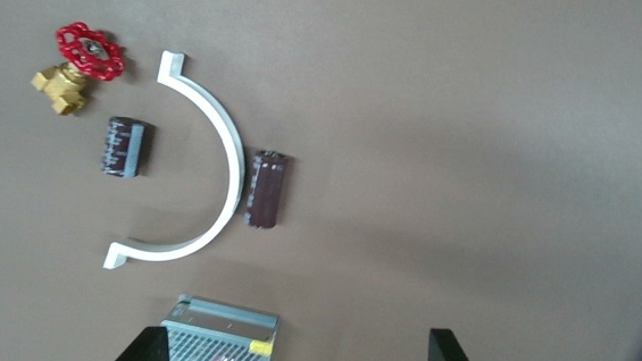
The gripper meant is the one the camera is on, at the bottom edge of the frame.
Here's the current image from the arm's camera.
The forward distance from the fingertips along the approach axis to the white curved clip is 0.198m.
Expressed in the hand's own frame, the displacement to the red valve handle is 0.174m left, 0.152m up and 0.182m forward.
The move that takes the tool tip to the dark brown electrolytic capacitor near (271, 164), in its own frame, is 0.035m left, 0.062m up and 0.198m forward.
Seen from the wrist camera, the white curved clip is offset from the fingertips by 0.113m left.
